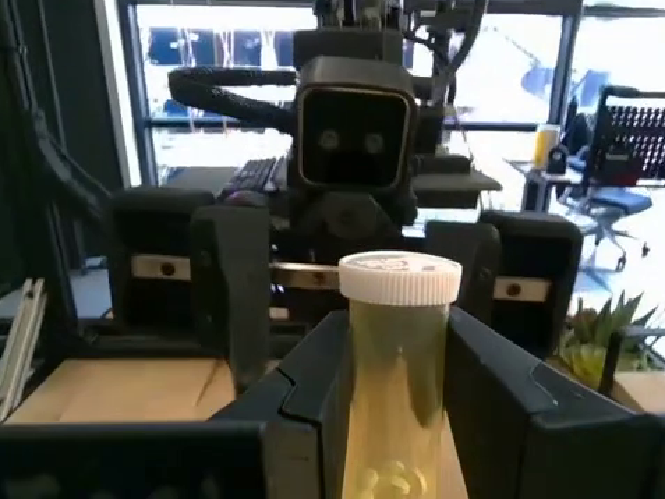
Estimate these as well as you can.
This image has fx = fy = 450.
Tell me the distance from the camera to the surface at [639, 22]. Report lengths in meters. approximately 3.15 m
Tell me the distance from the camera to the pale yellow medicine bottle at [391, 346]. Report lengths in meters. approximately 0.09 m
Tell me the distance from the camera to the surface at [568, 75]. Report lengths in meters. approximately 3.27 m
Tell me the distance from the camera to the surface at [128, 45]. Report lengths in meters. approximately 3.17 m
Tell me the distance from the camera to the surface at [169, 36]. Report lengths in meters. approximately 3.22 m
